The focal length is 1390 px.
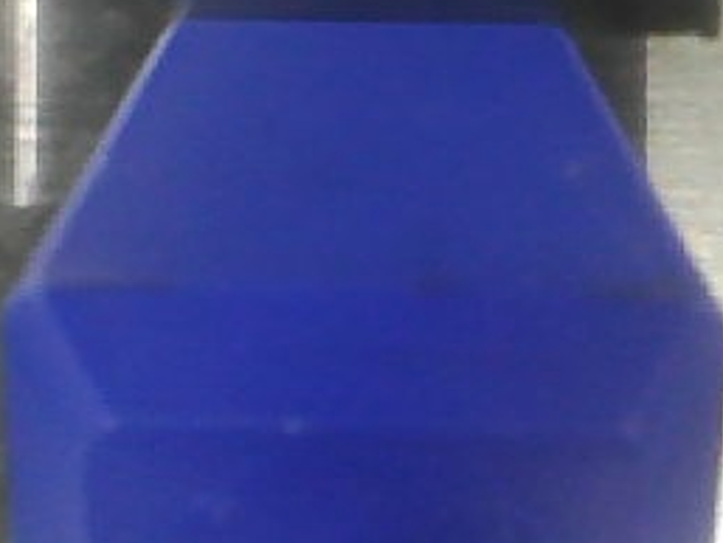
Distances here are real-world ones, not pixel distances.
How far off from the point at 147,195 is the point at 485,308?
0.089 ft

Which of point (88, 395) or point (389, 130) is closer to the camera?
point (88, 395)

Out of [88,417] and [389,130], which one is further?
[389,130]

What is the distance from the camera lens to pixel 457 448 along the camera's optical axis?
0.268 ft

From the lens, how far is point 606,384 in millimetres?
83

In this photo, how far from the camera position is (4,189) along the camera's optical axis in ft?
0.494

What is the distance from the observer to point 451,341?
8.4 centimetres

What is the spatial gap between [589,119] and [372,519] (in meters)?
0.046

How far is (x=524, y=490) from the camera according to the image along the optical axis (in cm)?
8.3

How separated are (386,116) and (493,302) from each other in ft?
0.113

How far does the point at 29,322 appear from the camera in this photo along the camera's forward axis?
85 mm

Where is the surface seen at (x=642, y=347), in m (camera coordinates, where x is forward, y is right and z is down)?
(0.084, 0.016, 0.004)

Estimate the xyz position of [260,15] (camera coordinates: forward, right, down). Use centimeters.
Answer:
(13.9, -1.0, -2.6)

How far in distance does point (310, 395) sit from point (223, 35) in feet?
0.207

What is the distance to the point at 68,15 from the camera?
5.66 inches

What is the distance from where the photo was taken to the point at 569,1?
0.143 metres

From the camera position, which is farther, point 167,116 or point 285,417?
point 167,116

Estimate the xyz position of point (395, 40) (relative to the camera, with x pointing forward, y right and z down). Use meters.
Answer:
(0.136, 0.003, -0.023)

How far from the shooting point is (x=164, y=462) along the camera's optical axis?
0.082 meters

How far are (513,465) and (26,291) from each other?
3.1 centimetres

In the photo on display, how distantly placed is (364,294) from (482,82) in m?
0.045
